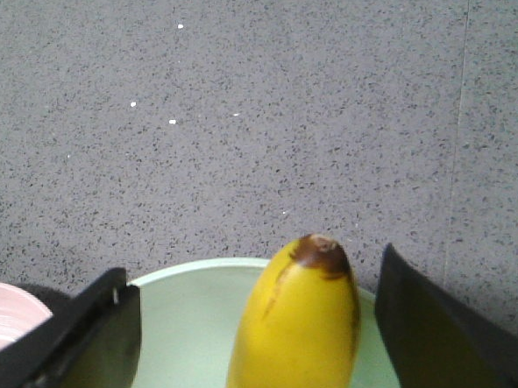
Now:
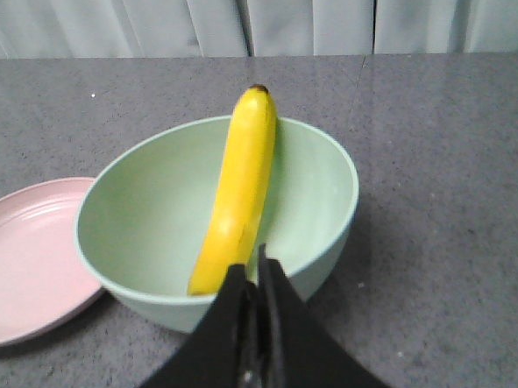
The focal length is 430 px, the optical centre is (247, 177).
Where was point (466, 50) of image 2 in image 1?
out of view
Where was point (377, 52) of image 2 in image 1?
out of view
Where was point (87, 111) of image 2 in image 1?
[21, 87]
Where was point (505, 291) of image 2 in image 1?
out of view
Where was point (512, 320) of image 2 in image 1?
out of view
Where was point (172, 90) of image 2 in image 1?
[146, 39]
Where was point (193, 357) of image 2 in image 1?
on the gripper
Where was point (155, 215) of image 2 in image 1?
out of view
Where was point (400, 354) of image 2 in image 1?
out of view
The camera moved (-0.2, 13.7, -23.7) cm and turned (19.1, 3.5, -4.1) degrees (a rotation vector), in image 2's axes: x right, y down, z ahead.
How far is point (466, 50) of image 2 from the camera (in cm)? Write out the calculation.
In image 1: out of view, so can't triangulate
Depth by eye ≈ 62.3 cm
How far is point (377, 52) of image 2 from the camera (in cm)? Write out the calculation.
In image 1: out of view, so can't triangulate
Depth by eye ≈ 65.9 cm
